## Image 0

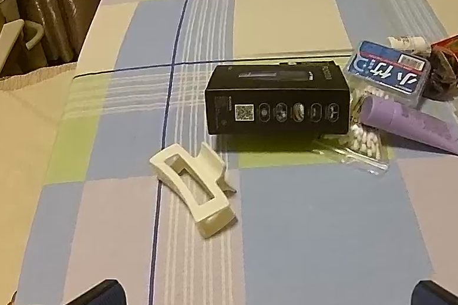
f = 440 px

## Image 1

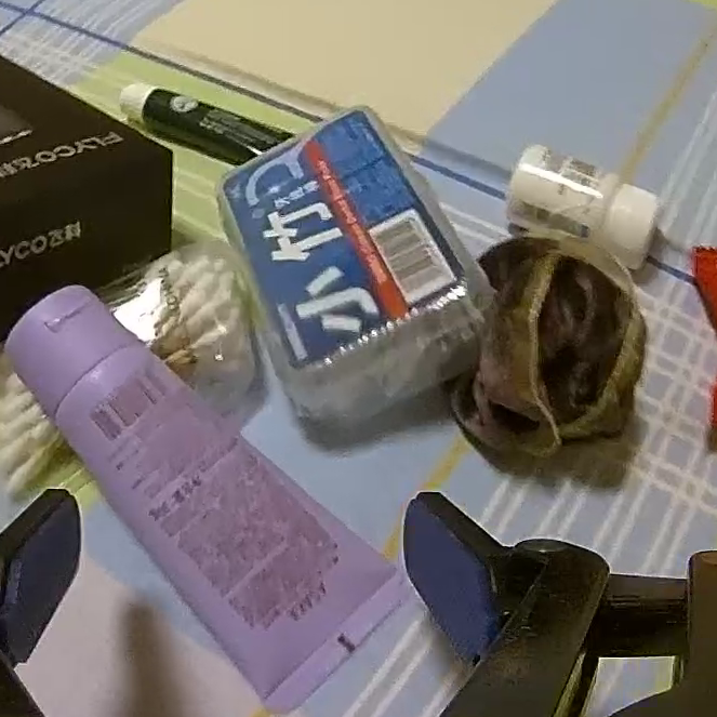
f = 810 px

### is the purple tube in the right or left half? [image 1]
left

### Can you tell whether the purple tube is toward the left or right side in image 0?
right

